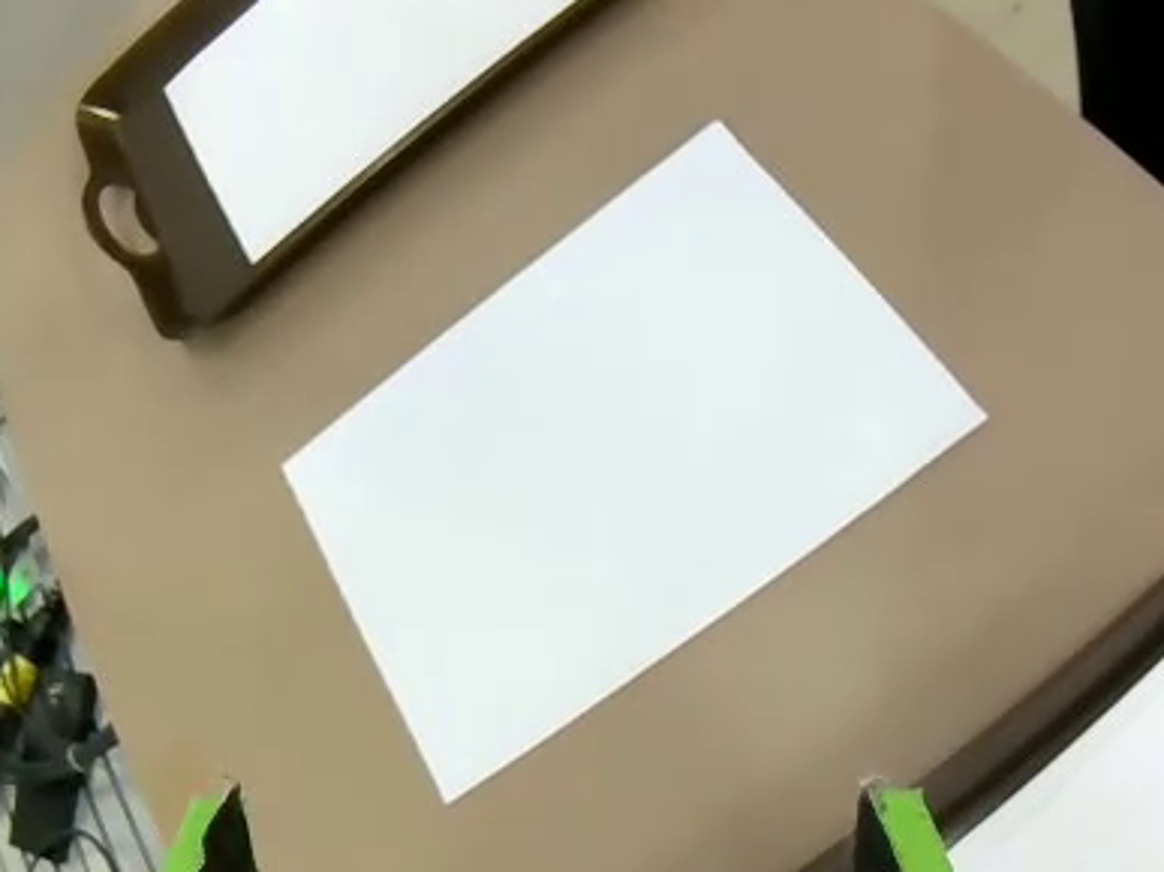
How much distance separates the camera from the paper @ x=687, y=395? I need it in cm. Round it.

50 cm

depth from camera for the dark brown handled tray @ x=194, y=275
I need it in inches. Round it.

25 in

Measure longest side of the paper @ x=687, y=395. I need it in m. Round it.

0.29 m

